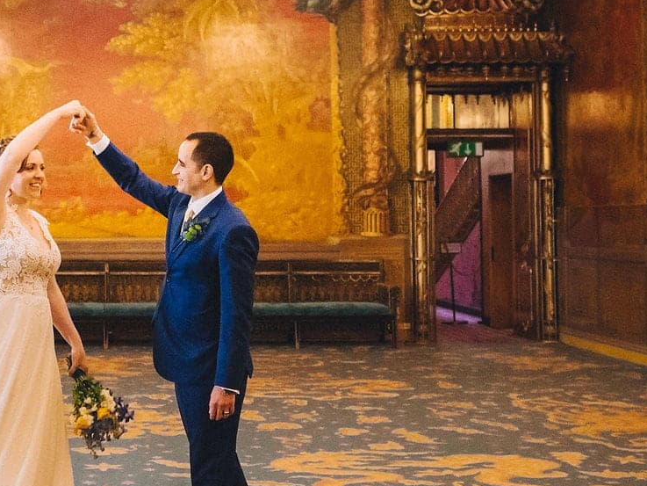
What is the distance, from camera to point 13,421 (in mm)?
3836

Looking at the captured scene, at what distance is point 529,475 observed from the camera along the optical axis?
6.34 metres

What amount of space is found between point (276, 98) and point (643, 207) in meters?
3.96

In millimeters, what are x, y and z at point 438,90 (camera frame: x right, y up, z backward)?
(1257, 1721, -13225)

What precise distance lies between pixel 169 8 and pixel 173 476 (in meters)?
7.73

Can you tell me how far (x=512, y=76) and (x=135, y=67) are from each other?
414 cm

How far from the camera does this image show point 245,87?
41.7 ft

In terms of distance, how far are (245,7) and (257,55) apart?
56 cm

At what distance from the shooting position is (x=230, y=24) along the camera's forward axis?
12.7 m

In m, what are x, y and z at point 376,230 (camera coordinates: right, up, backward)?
(0.55, 0.15, -12.96)

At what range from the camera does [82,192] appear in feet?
40.9

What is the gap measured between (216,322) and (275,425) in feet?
12.0

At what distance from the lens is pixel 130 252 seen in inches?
487

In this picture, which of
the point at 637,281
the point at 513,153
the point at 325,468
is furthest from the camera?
the point at 513,153

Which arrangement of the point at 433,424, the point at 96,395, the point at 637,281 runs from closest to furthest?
the point at 96,395 → the point at 433,424 → the point at 637,281

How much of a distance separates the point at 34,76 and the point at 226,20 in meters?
2.24

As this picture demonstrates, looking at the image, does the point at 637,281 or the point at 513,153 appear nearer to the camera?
the point at 637,281

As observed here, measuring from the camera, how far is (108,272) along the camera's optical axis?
12.3m

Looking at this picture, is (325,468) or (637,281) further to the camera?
(637,281)

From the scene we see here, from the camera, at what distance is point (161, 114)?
1255cm

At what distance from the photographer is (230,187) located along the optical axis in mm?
12709

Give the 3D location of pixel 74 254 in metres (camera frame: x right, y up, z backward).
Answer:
(-2.72, -0.13, -12.29)
